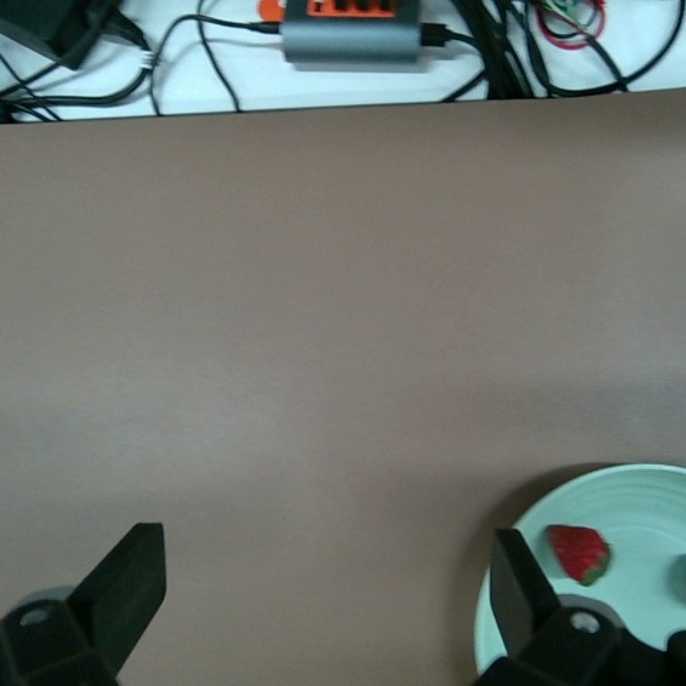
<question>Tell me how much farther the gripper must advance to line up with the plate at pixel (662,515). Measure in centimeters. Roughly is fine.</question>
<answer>17 cm</answer>
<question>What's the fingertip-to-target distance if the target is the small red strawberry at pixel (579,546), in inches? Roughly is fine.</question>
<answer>8 in</answer>
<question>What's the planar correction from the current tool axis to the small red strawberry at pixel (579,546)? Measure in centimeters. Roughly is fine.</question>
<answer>13 cm to the right, then 6 cm down</answer>
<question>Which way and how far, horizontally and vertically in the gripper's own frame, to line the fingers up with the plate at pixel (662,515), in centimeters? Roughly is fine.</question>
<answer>19 cm to the right, then 5 cm down</answer>
